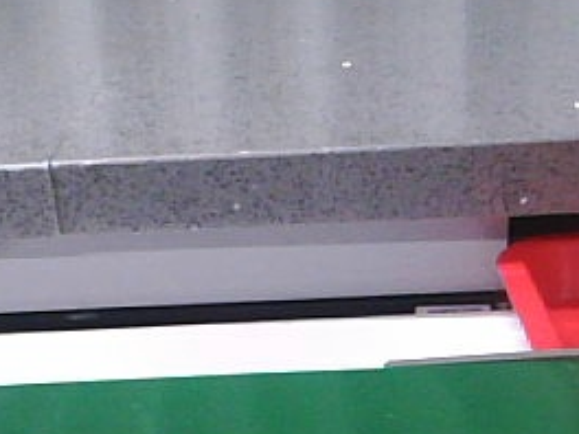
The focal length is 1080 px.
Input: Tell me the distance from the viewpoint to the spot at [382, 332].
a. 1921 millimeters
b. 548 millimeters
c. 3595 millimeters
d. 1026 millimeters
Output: b
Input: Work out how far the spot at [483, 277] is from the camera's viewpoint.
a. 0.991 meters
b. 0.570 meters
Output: b
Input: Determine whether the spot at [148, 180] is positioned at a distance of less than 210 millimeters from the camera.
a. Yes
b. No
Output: b
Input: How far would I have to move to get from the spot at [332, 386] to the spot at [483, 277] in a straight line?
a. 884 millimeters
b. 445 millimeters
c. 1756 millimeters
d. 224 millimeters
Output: d
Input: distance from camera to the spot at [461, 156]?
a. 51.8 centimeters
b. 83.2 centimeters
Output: a
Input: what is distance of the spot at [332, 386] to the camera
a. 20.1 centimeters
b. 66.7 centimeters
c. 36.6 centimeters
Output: c
